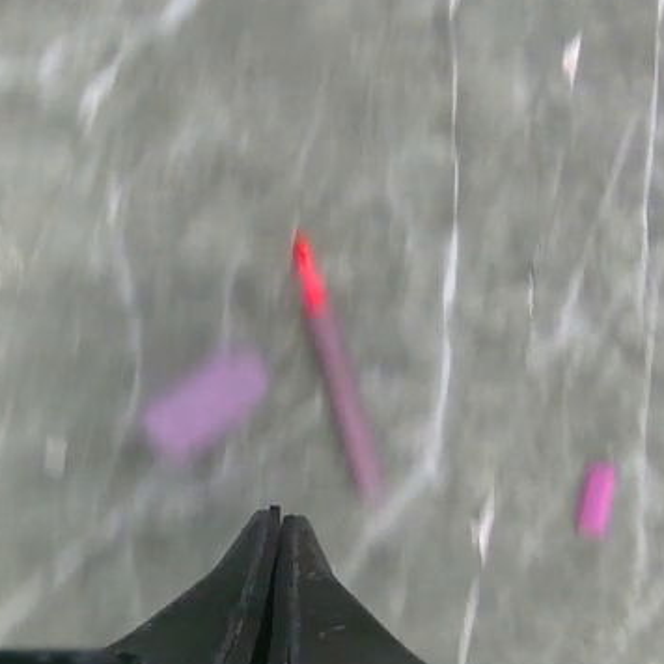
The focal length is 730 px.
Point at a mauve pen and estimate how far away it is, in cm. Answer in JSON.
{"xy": [318, 306], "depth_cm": 26.7}
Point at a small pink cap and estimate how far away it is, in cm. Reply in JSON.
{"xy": [603, 476], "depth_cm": 32.6}
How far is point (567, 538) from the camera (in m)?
0.332
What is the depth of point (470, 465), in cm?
30.7
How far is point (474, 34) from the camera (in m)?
0.277
